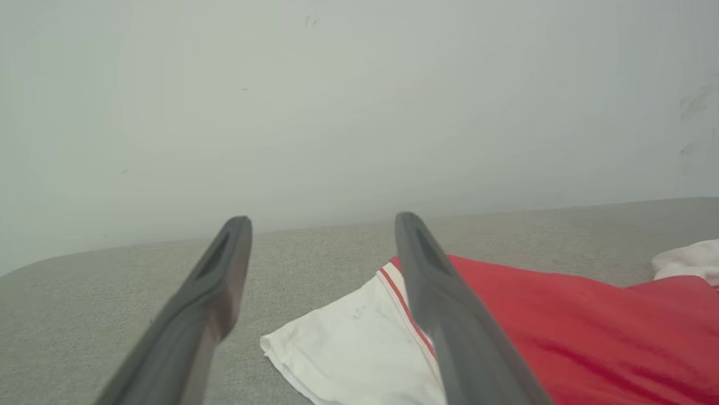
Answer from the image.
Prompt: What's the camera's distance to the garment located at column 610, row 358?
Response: 24.6 cm.

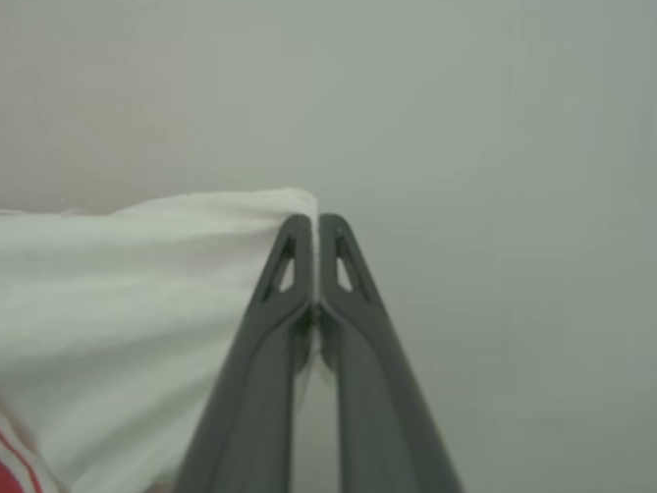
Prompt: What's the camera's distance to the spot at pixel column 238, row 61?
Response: 20.5 cm.

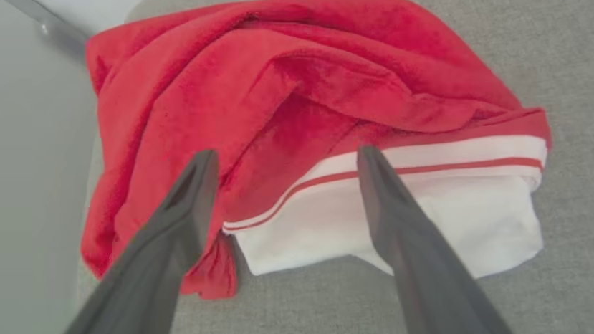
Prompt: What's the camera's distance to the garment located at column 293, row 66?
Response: 14.8 cm.

